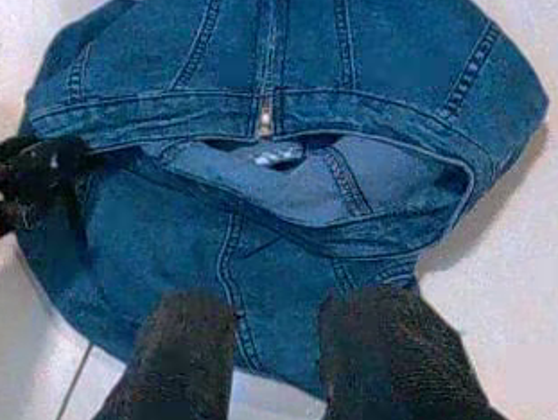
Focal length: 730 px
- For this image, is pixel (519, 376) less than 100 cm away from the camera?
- yes
